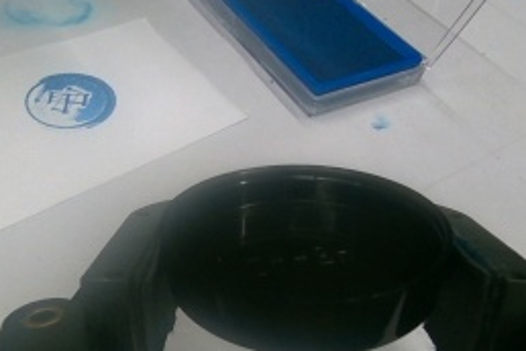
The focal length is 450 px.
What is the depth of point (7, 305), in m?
0.157
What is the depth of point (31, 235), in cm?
17.5
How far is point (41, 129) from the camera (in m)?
0.208
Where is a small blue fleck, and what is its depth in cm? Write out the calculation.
Pixel: (41, 5)
Endpoints: (5, 6), (92, 6)
Span in pixels = 92 - 5 = 87 px
True span ≈ 5.0 cm
Distance from the camera = focal length × true span / span in pixels = 450 × 5.0 / 87 = 25.9 cm
